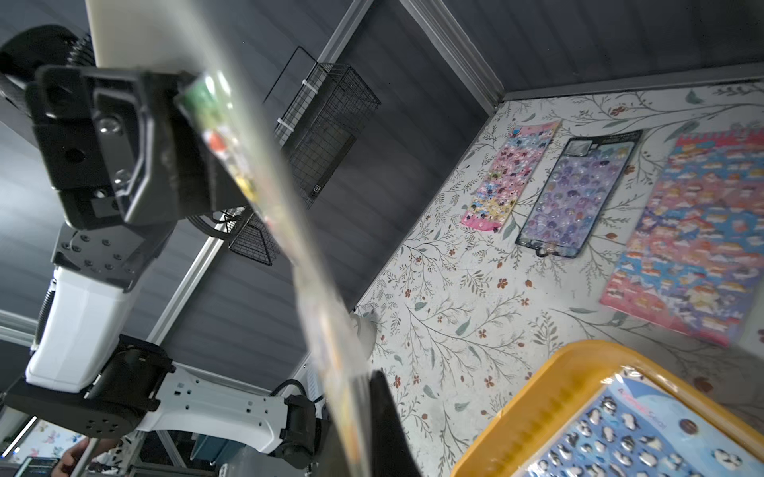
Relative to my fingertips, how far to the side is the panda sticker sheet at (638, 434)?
231 millimeters to the right
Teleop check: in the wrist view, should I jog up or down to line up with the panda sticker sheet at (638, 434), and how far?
160 millimeters down
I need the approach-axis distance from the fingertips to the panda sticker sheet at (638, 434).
74 millimeters
